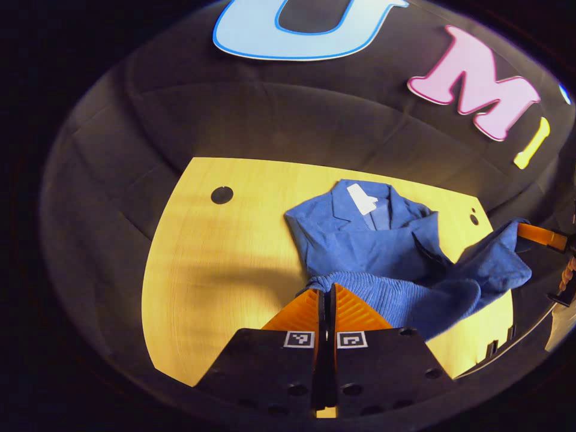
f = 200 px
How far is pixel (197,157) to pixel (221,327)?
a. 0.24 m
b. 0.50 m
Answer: b.
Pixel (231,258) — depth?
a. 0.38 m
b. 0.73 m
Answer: a.
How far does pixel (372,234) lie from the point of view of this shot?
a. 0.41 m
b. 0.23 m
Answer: a.
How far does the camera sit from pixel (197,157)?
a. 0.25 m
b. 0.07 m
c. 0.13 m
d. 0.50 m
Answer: d.
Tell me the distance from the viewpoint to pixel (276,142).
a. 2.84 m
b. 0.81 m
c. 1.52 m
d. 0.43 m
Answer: d.
